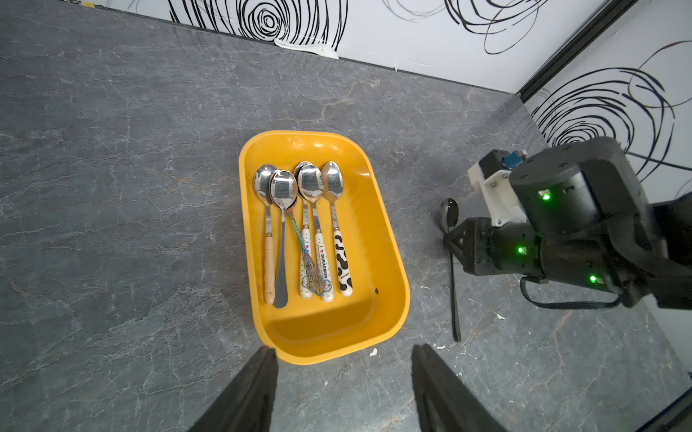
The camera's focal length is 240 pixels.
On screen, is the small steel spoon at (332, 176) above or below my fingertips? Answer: above
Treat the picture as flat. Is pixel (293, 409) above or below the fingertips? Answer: below
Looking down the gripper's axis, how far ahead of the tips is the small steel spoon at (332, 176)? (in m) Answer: 0.277 m
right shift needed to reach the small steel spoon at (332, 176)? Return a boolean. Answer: false
